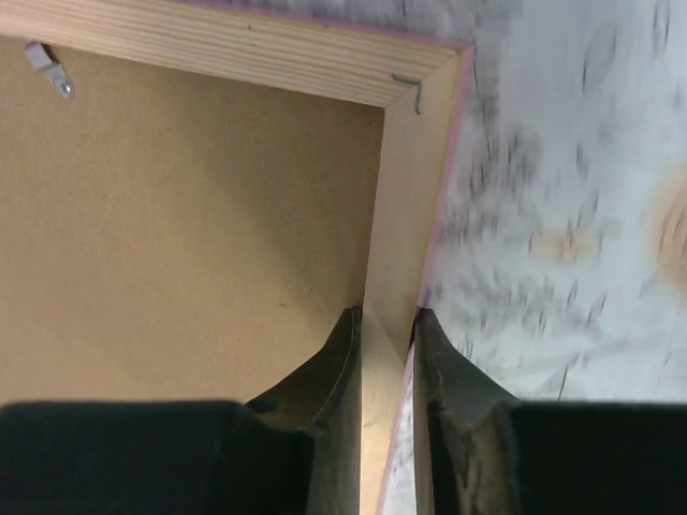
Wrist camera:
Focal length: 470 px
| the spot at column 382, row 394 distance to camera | 17 centimeters |
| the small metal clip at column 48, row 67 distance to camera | 15 centimeters |
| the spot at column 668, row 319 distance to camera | 12 centimeters |
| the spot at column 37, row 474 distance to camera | 3 centimeters |
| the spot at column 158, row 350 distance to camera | 20 centimeters |
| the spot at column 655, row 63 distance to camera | 10 centimeters |
